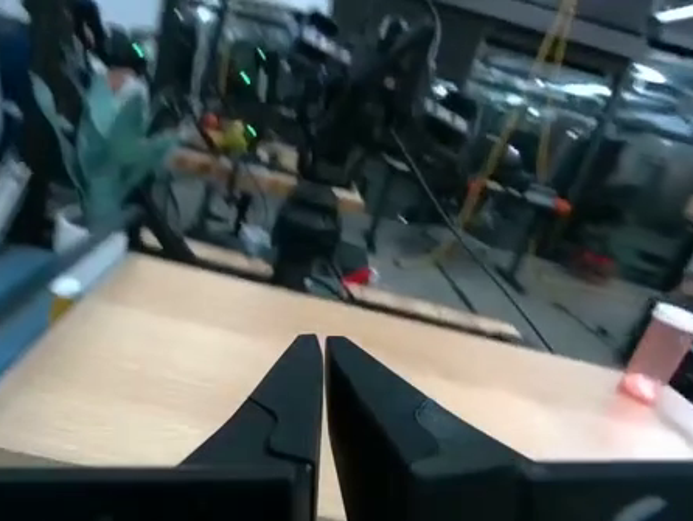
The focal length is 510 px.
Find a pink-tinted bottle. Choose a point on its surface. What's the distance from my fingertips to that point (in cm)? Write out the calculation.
Where the fingertips would meet: at (335, 363), depth ≈ 10.9 cm
Pink-tinted bottle: at (676, 327), depth ≈ 30.7 cm
Forward = object depth - fingertip depth = 30.7 - 10.9 = 19.8 cm
Right of the fingertips ≈ 23.0 cm
Down from the fingertips ≈ 1.3 cm
Total distance = √(forward² + right² + down²) = √(19.8² + 23.0² + 1.3²) = 30.4 cm
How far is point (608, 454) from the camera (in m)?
0.257
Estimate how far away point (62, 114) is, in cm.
60.9
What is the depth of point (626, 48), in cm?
384.7
